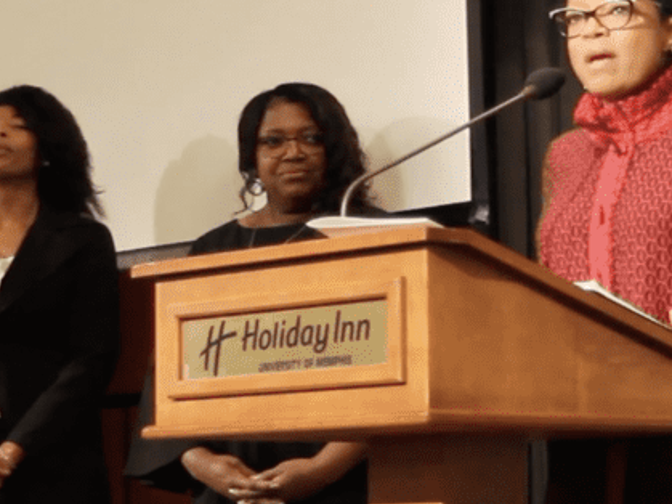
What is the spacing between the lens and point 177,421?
188 cm

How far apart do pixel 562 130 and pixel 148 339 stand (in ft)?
4.08

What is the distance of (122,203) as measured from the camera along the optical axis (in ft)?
13.2

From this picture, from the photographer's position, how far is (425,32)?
140 inches

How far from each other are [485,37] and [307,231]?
839 millimetres

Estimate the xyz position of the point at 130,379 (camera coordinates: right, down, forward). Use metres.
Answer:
(-0.52, 0.32, 4.41)

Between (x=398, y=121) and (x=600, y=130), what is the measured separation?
1.22m

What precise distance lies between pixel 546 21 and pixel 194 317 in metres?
1.94

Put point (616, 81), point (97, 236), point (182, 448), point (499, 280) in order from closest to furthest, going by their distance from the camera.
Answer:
point (499, 280), point (616, 81), point (182, 448), point (97, 236)

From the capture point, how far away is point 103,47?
13.7 feet

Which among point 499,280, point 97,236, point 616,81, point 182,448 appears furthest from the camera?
point 97,236

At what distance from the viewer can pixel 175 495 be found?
427cm

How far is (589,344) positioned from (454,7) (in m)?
1.84

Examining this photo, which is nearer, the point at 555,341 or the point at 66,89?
the point at 555,341

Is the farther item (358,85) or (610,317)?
(358,85)

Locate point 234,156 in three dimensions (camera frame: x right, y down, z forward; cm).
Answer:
(-22, -21, 384)

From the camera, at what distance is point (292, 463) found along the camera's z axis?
2906 mm

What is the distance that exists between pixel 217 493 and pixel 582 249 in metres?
1.00

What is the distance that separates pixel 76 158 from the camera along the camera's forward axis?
3744mm

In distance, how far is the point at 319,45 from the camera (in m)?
3.73

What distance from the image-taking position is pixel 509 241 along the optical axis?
12.2 feet

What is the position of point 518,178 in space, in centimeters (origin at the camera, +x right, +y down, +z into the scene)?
(39, -16, 368)

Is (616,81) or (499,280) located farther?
(616,81)
